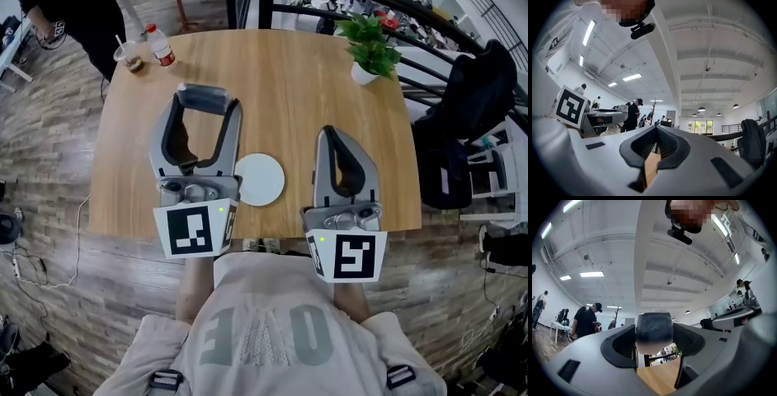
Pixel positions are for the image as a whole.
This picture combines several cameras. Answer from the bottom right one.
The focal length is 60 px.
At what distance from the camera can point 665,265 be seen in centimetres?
258.9

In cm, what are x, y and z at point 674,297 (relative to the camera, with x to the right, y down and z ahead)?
(191.5, 5.9, 533.5)

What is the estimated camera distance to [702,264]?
2.403m

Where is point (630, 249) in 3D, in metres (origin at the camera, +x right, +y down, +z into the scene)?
(-0.912, -1.843, 1.797)

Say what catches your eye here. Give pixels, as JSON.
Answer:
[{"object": "small dark grey block", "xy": [653, 328]}]

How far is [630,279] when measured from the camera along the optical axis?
10.272ft

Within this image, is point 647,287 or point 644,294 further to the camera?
point 644,294

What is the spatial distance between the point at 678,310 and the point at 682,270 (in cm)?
666.9

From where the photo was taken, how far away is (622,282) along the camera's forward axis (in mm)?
3273

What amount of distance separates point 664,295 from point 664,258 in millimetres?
3019

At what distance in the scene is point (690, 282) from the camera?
12.637ft

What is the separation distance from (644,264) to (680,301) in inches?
230.05

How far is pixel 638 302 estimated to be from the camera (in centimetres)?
214.5

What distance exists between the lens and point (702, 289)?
4.722 m

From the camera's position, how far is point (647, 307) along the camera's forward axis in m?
6.539

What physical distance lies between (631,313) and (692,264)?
645.0 centimetres

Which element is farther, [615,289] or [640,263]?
[615,289]

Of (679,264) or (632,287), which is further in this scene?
(632,287)
